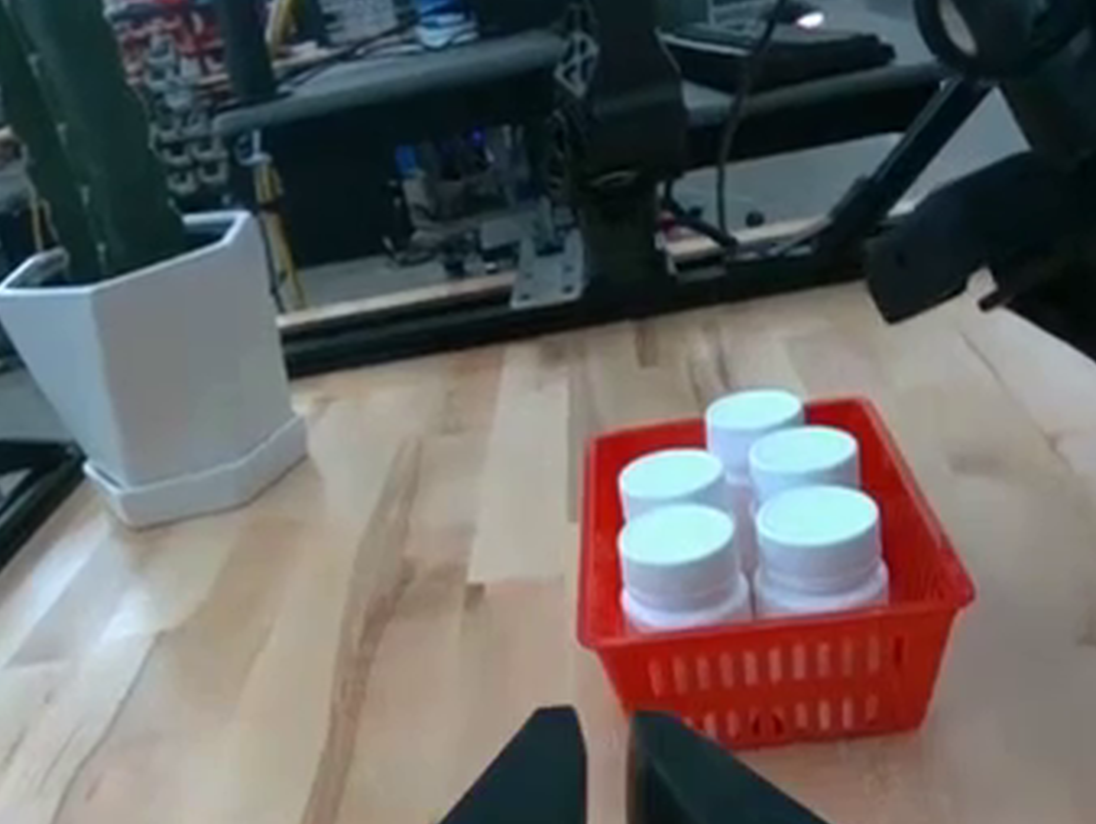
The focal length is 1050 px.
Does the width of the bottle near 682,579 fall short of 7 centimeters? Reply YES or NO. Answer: YES
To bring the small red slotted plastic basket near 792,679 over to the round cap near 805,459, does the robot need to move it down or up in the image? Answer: up
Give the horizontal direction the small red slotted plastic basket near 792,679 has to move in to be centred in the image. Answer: left
